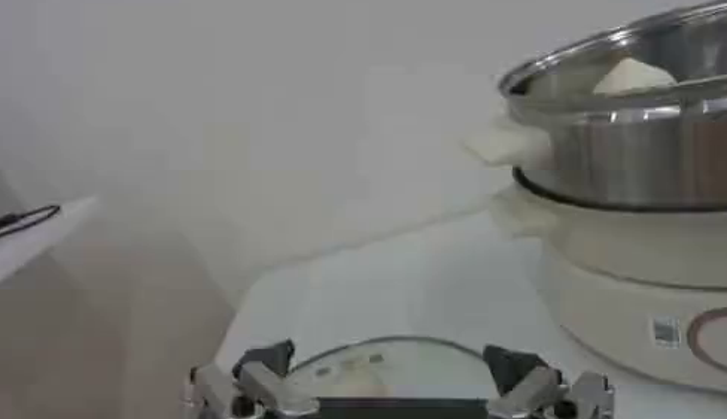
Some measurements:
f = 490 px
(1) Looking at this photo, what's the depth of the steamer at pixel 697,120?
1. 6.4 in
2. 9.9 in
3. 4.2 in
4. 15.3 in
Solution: 2. 9.9 in
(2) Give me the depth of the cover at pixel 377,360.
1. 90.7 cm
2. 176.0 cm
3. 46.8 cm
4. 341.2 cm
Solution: 3. 46.8 cm
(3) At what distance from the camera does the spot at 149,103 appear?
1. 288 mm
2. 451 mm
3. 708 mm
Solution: 3. 708 mm
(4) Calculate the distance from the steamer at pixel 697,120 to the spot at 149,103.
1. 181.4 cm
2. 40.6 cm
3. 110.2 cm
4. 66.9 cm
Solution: 4. 66.9 cm
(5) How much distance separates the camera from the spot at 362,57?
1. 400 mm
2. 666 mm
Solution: 2. 666 mm
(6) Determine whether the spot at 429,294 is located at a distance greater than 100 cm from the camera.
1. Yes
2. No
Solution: 2. No
